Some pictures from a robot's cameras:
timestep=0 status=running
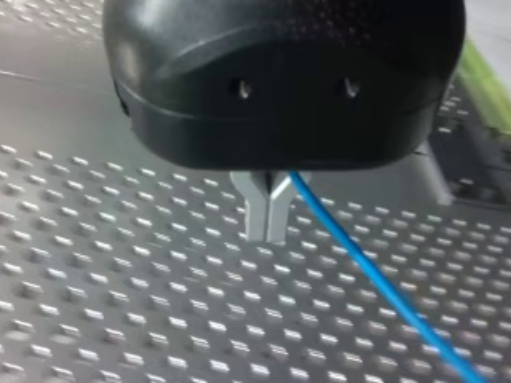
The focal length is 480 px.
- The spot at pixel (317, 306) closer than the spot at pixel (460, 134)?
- Yes.
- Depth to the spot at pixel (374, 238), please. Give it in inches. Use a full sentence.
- The camera depth at the spot at pixel (374, 238) is 12.4 inches.
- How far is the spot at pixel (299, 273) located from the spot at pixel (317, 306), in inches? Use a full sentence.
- The 3D distance between the spot at pixel (299, 273) and the spot at pixel (317, 306) comes to 0.9 inches.
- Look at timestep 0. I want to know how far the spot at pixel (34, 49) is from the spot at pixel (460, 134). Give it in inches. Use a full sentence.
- In the real scene, the spot at pixel (34, 49) and the spot at pixel (460, 134) are separated by 13.7 inches, point to point.
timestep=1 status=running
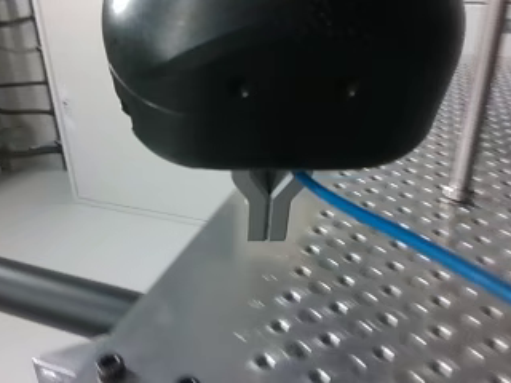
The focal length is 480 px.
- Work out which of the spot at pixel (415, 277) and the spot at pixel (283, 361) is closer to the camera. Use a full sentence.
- Of the two, the spot at pixel (415, 277) and the spot at pixel (283, 361), the one nearest the camera is the spot at pixel (283, 361).
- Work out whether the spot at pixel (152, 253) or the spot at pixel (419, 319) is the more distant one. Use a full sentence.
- In terms of distance to the camera, between the spot at pixel (152, 253) and the spot at pixel (419, 319) the larger belongs to the spot at pixel (152, 253).
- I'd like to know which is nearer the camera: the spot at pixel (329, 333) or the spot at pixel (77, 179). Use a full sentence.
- Of the spot at pixel (329, 333) and the spot at pixel (77, 179), the shallower in depth is the spot at pixel (329, 333).
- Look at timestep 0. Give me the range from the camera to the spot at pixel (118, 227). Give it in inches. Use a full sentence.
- The spot at pixel (118, 227) has a depth from the camera of 10.4 inches.
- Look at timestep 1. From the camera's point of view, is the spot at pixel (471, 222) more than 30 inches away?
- No.
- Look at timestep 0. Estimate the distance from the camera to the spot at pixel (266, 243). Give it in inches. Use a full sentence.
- Measured from the camera, the spot at pixel (266, 243) is 11.3 inches away.
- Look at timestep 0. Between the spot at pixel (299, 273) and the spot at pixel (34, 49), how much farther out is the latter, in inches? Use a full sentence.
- The spot at pixel (34, 49) is farther from the camera than the spot at pixel (299, 273) by 2.6 inches.
